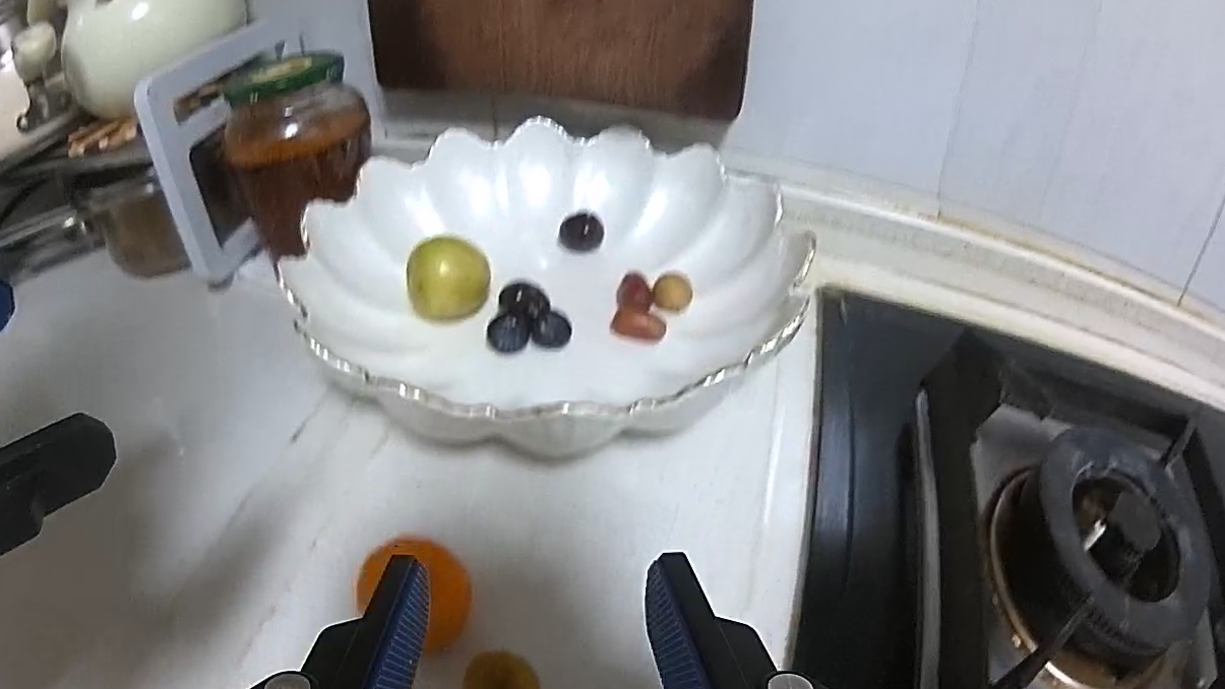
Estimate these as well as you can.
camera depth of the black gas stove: 18.4 cm
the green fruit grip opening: 4.7 cm
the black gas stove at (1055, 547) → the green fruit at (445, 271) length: 32.6 cm
